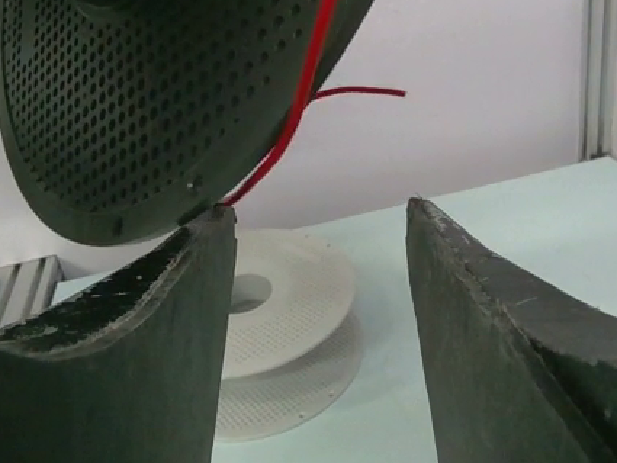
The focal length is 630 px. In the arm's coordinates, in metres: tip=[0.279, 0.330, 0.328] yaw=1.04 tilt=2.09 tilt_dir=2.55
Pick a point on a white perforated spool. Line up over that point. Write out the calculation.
White perforated spool: pixel (276, 330)
Spot straight below the gripper: (319, 212)
Offset right in the image ≈ -0.061 m
Offset up in the image ≈ 0.272 m, ignoring height (the point only appears below the landing spot because of the viewpoint)
Image right, in the arm's axes = (cos(yaw), sin(yaw)) = (cos(1.04), sin(1.04)) = (0.506, 0.862)
Image up, in the arm's axes = (-sin(yaw), cos(yaw)) = (-0.862, 0.506)
Move = offset right × image right + offset up × image up = -0.061 × (0.506, 0.862) + 0.272 × (-0.862, 0.506) = (-0.265, 0.085) m
New position = tip + move = (0.279, 0.330) + (-0.265, 0.085) = (0.014, 0.415) m
Distance to move = √((-0.265)² + 0.085²) = 0.278 m
Lined up to begin with (within 0.02 m)? 0.278 ≥ 0.02, so no
